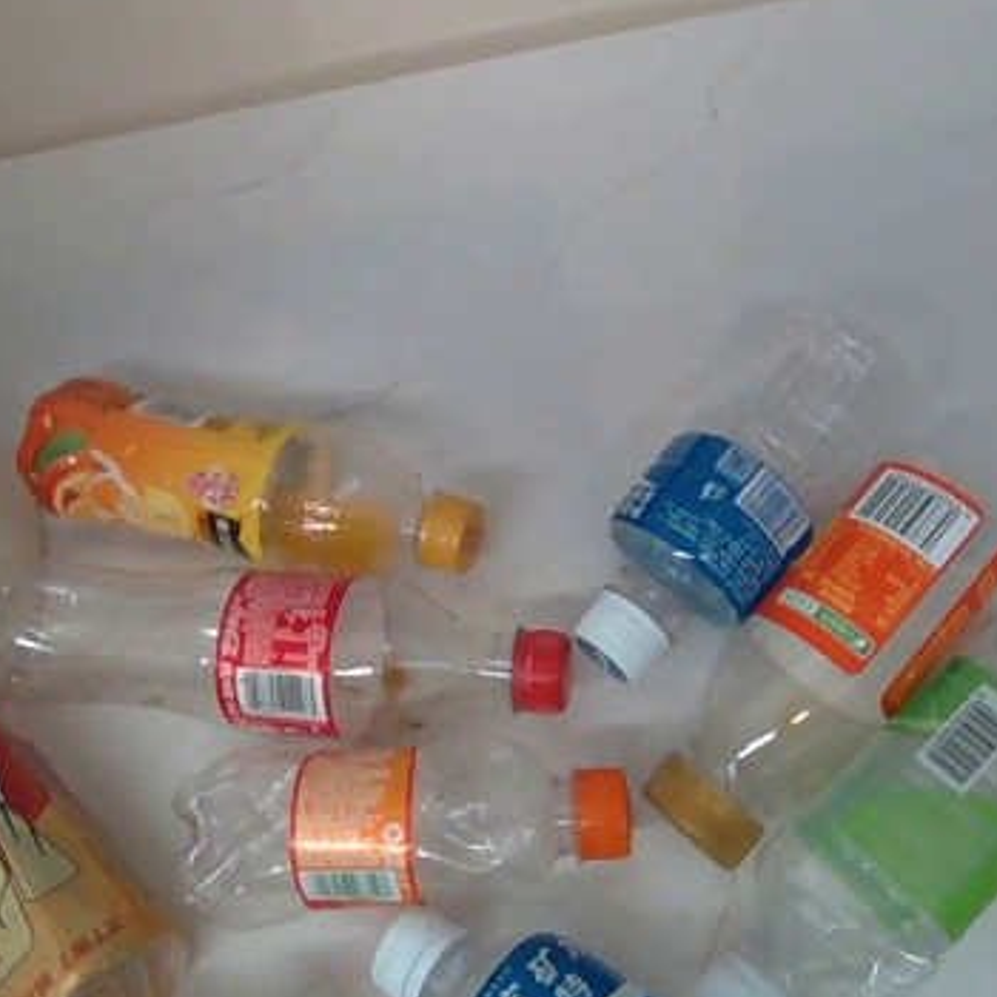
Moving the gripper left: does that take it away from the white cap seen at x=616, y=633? yes
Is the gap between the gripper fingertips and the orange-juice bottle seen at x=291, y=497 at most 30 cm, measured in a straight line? no
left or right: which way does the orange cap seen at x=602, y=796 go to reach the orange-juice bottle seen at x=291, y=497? left
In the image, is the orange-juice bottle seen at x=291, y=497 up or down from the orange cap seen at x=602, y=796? up
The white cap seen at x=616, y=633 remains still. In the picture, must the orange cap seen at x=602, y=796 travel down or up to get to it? up
